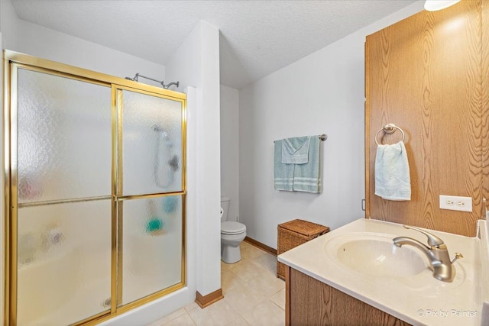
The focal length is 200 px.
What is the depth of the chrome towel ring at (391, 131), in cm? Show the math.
Edges: (374, 137), (404, 132)
Real span ≈ 20.4 cm
Span in the image = √((404 - 374)² + (137 - 132)²) = 30 px
Distance = focal length × real span / span in the image = 200 × 20.4 / 30 = 136.0 cm
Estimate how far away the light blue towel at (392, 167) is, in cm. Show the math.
Edges: (399, 141), (400, 201)
Real span ≈ 37.9 cm
Span in the image = √((400 - 399)² + (201 - 141)²) = 60 px
Distance = focal length × real span / span in the image = 200 × 37.9 / 60 = 126.3 cm
